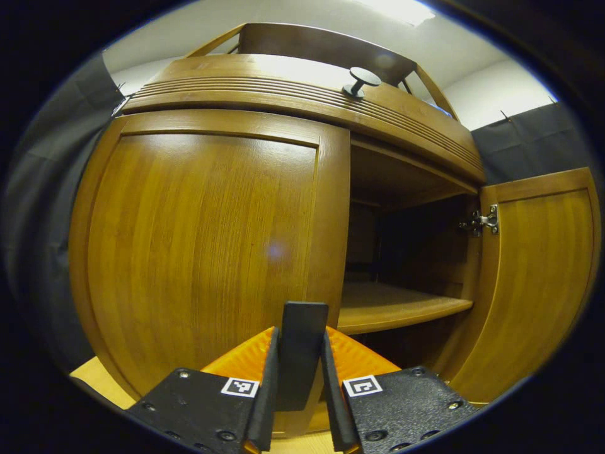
Give me the direct distance from the surface at (204, 177) to the surface at (299, 115).
=> 11.5 centimetres
The surface at (332, 327) is it farther from camera than the surface at (393, 253)? Yes or no?
=> no
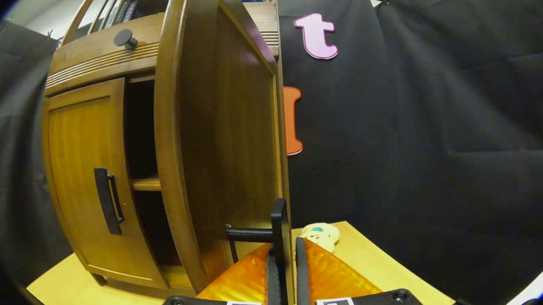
Give me the direct distance from the surface at (391, 90) to the surface at (332, 139).
=> 22.4 centimetres
The surface at (332, 139) is it farther from camera than the surface at (117, 181)? Yes or no?
=> yes
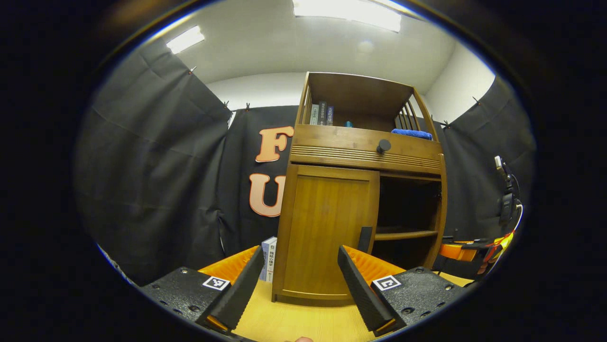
Give me the direct distance from the surface at (394, 143) to the surface at (293, 122).
=> 83.5 centimetres
The surface at (344, 244) is it farther from camera than the surface at (388, 87)? Yes or no?
=> no
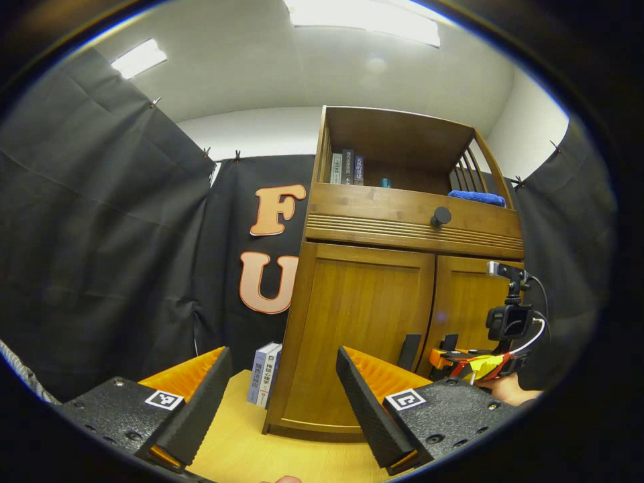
Give me the direct distance from the surface at (368, 175) to the surface at (370, 269).
=> 63.2 centimetres
The surface at (215, 223) is it farther from camera than the surface at (322, 382)? Yes or no?
=> yes
